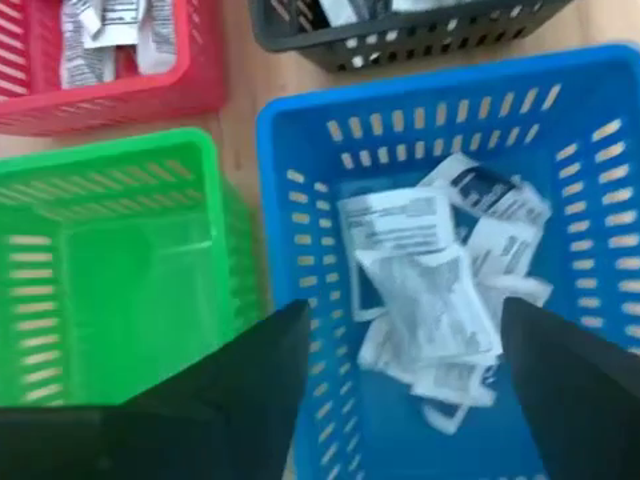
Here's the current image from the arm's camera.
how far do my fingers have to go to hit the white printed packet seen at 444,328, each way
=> right: 1.6 cm / down: 2.8 cm / forward: 3.9 cm
